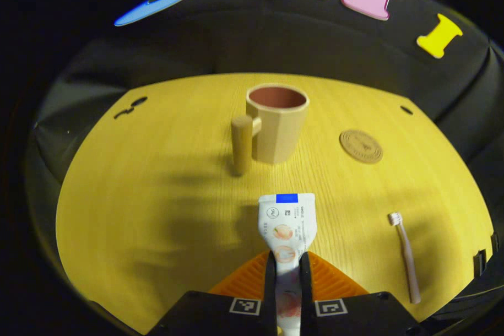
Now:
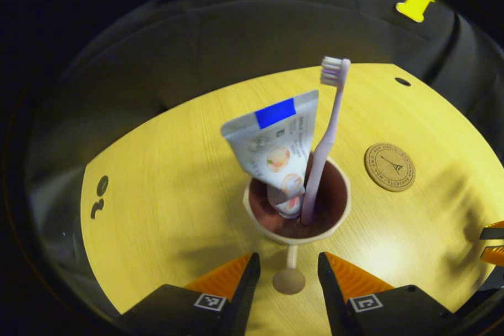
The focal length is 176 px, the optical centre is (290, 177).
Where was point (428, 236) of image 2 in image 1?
[382, 206]
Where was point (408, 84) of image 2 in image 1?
[411, 113]
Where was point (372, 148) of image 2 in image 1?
[350, 130]
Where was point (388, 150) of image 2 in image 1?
[363, 136]
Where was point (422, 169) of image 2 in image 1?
[391, 159]
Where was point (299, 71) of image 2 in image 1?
[321, 80]
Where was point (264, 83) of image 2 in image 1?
[291, 79]
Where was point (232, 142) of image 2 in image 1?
moved
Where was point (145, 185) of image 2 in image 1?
[175, 108]
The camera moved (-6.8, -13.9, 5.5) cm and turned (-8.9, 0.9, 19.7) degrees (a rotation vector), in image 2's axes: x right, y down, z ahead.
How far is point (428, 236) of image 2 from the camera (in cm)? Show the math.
Match in image 1: (382, 206)
Lens distortion: too large to triangulate
Estimated depth ≈ 19.5 cm
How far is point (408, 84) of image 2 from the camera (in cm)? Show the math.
Match in image 1: (411, 113)
Lens distortion: too large to triangulate
Estimated depth ≈ 39.0 cm
